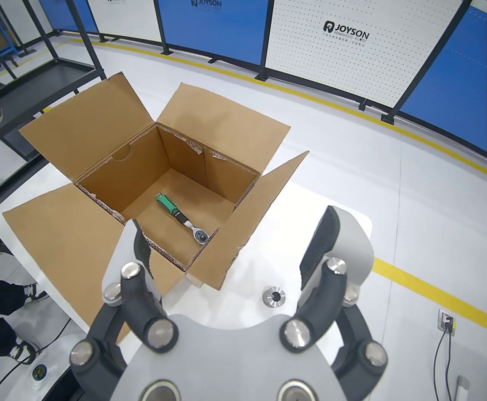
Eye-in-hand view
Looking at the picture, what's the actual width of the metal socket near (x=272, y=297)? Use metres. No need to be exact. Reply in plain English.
The real width of the metal socket near (x=272, y=297) is roughly 0.05 m.
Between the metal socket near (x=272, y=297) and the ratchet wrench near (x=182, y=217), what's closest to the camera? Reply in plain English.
Between the ratchet wrench near (x=182, y=217) and the metal socket near (x=272, y=297), the nearer to the camera turns out to be the metal socket.
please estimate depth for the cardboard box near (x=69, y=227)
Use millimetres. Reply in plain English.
From the viewpoint of this photo, the cardboard box near (x=69, y=227) is 289 mm away.
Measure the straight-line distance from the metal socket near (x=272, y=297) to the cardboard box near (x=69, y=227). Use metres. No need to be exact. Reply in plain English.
A string stretched from the metal socket near (x=272, y=297) to the cardboard box near (x=69, y=227) would measure 0.40 m.
